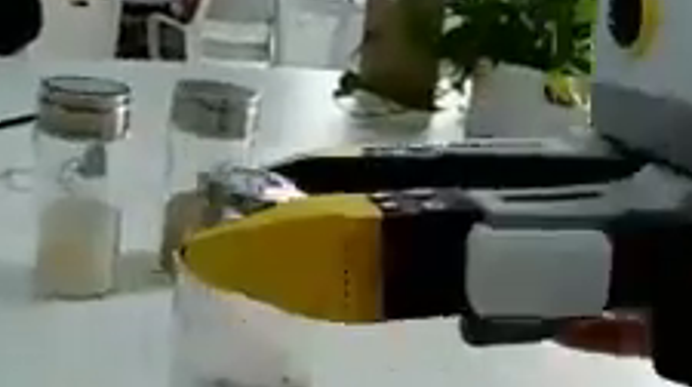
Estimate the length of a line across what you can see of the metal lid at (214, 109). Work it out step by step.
Real span ≈ 5.3 cm
Edge pixels: (172, 102), (257, 116)
Span in pixels = √((257 − 172)² + (116 − 102)²) = 86 px
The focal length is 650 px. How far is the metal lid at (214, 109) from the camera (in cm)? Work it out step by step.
Depth = focal length × real span / span in pixels = 650 × 5.3 / 86 = 40.1 cm
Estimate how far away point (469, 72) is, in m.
1.008
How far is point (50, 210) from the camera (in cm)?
34.5
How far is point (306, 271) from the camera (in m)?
0.143
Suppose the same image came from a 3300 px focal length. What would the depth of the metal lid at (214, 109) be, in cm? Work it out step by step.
Depth = focal length × real span / span in pixels = 3300 × 5.3 / 86 = 203.4 cm
